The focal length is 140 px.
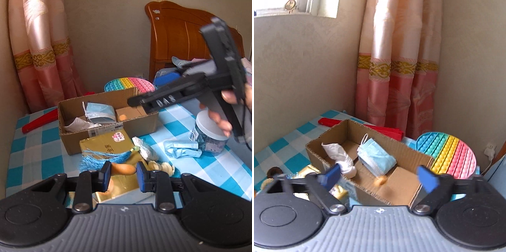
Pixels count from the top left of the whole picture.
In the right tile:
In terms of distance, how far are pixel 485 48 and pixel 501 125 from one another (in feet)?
1.82

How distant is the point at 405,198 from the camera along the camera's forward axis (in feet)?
0.84

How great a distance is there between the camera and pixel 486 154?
892 millimetres

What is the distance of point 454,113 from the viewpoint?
95.6 cm

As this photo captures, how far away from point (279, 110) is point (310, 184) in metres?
0.38

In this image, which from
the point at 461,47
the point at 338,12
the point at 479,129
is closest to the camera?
the point at 338,12

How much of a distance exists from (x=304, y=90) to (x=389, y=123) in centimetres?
38.5

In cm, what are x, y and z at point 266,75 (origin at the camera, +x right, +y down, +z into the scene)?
(-29.0, -13.3, 26.8)

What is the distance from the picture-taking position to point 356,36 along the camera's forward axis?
509mm

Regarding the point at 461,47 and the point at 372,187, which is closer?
the point at 372,187

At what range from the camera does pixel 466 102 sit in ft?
2.88

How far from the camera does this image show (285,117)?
1.221 feet

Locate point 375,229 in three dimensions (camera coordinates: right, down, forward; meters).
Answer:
(-0.002, 0.038, 0.043)

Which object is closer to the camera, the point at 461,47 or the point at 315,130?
the point at 315,130

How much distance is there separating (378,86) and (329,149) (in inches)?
11.62

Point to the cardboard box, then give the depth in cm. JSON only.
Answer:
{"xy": [400, 186], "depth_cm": 27.9}

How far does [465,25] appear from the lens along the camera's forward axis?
0.66 m

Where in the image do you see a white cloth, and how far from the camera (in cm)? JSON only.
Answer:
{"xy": [340, 157], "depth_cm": 27.8}

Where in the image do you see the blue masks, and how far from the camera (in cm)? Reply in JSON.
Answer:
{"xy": [376, 157], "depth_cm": 30.5}

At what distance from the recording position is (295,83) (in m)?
0.37
